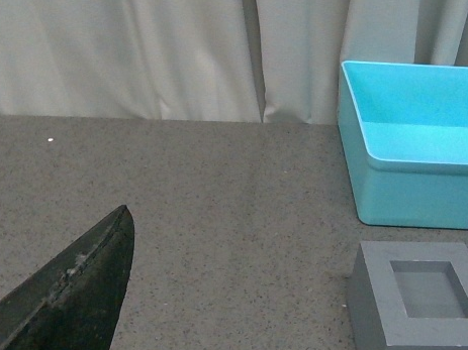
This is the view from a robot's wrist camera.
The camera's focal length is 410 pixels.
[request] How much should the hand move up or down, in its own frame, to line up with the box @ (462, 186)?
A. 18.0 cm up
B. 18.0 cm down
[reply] B. 18.0 cm down
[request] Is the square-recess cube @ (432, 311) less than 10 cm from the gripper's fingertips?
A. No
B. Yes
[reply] A. No
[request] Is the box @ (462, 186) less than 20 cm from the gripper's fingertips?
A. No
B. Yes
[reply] A. No
